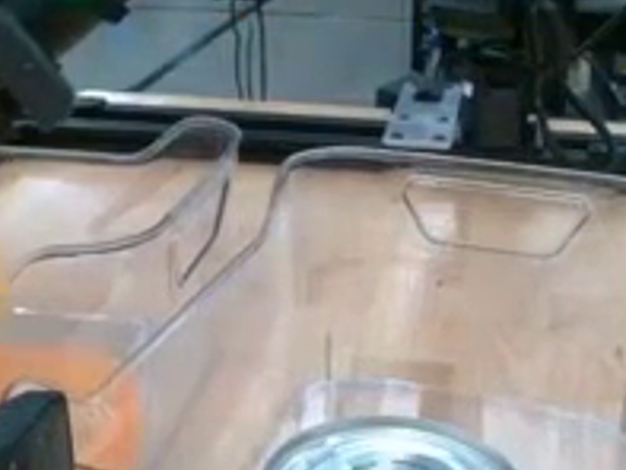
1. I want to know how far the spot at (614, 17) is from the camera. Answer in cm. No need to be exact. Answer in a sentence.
Measured from the camera, the spot at (614, 17) is 99 cm away.
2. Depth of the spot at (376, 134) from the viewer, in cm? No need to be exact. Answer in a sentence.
Seen from the camera, the spot at (376, 134) lies at a depth of 78 cm.
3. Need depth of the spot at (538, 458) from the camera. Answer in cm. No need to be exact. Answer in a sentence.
The distance between the camera and the spot at (538, 458) comes out to 40 cm.
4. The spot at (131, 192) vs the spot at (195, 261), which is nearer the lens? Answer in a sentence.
Looking at the spot at (131, 192) and the spot at (195, 261), what sits nearer the lens is the spot at (195, 261).
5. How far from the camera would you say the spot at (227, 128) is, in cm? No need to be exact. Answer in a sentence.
The distance between the camera and the spot at (227, 128) comes out to 75 cm.
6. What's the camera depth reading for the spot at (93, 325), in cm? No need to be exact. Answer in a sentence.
The camera is separated from the spot at (93, 325) by 51 cm.
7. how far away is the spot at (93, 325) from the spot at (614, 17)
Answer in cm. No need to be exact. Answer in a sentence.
The distance separating the spot at (614, 17) and the spot at (93, 325) is roughly 67 cm.
